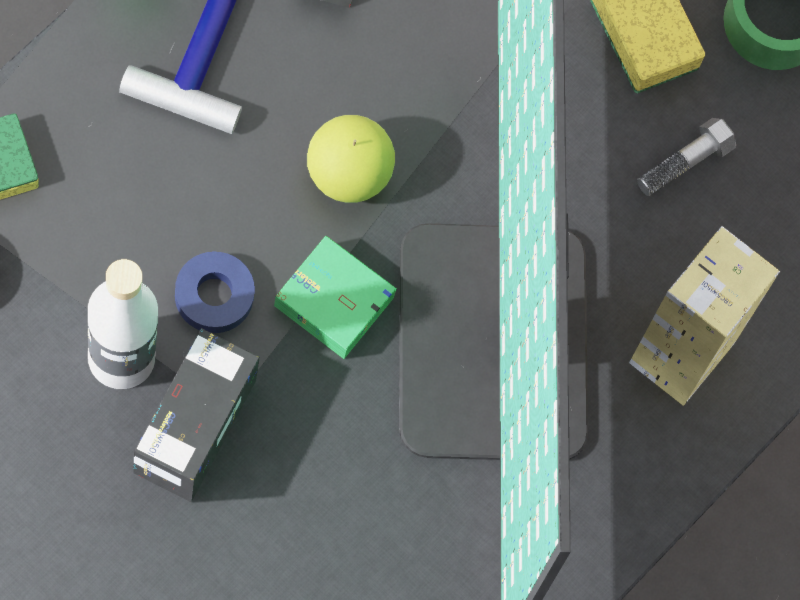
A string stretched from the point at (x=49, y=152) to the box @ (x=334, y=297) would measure 30 cm.
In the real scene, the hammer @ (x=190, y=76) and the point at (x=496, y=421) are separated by 42 cm, point to point.
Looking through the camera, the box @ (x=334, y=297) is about 294 cm away.
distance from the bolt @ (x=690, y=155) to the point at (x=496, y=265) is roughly 21 cm
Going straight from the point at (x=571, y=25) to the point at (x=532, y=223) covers 45 cm.
